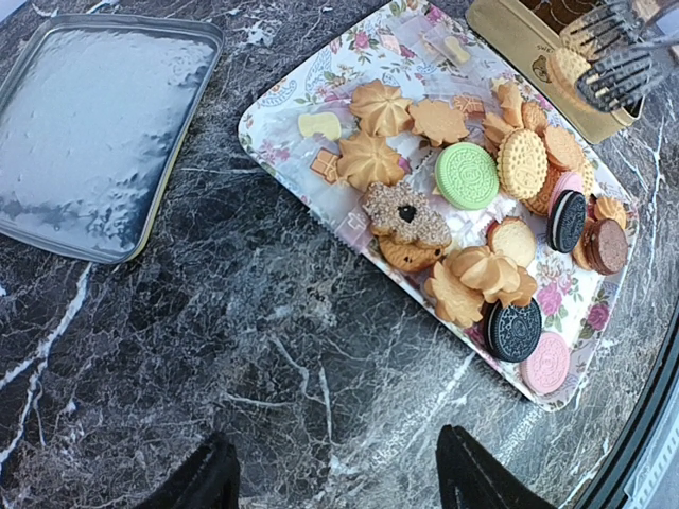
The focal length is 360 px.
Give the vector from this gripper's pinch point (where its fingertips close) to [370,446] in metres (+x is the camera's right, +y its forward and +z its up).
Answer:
(0.022, 0.107, -0.062)

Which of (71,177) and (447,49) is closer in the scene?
(71,177)

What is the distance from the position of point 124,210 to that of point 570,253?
12.54 inches

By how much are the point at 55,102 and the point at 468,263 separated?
30.8 centimetres

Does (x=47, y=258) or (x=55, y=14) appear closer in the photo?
(x=47, y=258)

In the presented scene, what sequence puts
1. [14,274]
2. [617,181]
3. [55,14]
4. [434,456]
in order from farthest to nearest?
[617,181] > [55,14] > [14,274] > [434,456]

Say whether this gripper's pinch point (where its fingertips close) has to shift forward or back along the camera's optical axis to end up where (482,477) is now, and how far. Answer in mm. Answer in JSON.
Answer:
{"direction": "back", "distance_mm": 29}

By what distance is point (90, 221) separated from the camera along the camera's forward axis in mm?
194

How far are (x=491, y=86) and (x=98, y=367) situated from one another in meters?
0.35

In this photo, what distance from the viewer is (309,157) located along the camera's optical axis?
22.0cm

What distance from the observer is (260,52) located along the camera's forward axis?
9.29 inches

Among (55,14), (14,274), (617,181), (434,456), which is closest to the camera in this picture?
(434,456)

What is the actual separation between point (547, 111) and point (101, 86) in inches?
13.97

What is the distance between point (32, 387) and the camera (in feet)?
0.56

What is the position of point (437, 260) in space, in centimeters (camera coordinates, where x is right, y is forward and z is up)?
(6.4, 21.2, -0.3)

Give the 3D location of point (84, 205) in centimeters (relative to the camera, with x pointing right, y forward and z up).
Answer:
(-15.7, 19.4, 3.2)

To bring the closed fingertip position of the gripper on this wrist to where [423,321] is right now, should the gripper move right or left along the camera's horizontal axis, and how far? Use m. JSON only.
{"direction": "right", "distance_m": 0.055}

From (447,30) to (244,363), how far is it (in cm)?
29.8

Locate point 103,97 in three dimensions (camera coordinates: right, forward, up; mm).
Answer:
(-162, 209, 114)

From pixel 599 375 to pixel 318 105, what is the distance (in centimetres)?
30.6

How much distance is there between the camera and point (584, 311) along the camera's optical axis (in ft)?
0.78

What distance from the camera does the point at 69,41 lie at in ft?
0.69

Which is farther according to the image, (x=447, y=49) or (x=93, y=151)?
(x=447, y=49)

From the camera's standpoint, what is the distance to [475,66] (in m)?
0.26

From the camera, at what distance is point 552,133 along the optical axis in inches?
9.14

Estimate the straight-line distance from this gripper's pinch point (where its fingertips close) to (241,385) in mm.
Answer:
118

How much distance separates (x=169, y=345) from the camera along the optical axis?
0.632ft
